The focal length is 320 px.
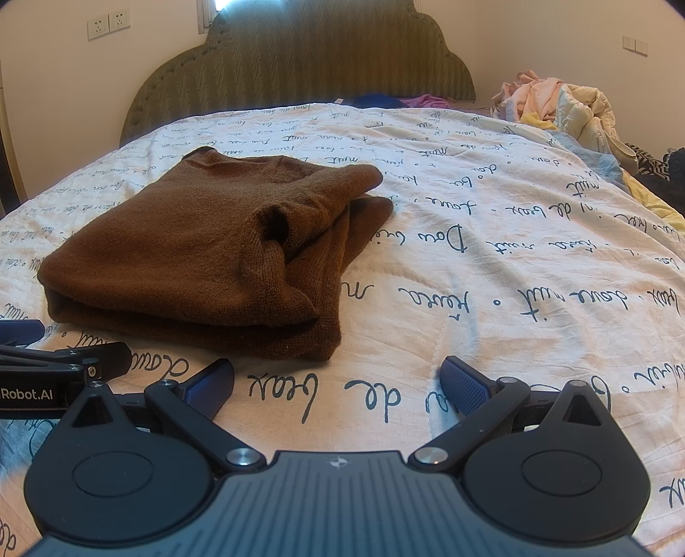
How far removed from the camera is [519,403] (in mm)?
72

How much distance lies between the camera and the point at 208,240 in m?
0.169

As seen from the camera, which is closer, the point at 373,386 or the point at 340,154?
the point at 373,386

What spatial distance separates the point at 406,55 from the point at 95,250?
5.973 ft

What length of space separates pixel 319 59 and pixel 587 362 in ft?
4.908

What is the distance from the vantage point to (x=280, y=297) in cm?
12.3

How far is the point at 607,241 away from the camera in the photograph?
0.691 feet

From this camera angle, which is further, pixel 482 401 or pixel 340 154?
pixel 340 154

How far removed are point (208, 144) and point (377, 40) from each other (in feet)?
4.280

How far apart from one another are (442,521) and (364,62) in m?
1.691

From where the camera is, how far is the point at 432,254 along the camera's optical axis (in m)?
0.208

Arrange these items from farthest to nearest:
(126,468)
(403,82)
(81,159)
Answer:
1. (403,82)
2. (81,159)
3. (126,468)

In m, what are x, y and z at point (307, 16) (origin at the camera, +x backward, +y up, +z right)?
(-1.003, 1.176, -0.141)

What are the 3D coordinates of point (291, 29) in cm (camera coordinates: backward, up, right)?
(-100.8, 109.3, -20.5)

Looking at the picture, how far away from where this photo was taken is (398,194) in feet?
0.914

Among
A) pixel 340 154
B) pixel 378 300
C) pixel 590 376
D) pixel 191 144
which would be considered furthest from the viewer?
pixel 191 144

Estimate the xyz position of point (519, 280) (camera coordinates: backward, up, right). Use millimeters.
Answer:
(-173, 5, 109)

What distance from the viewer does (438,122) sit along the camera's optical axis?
0.574 metres

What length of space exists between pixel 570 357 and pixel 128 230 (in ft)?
0.878

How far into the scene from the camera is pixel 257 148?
46.4cm

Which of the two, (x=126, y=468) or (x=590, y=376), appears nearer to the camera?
(x=126, y=468)

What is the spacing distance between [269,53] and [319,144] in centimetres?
95.9

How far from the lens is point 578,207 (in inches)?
9.44
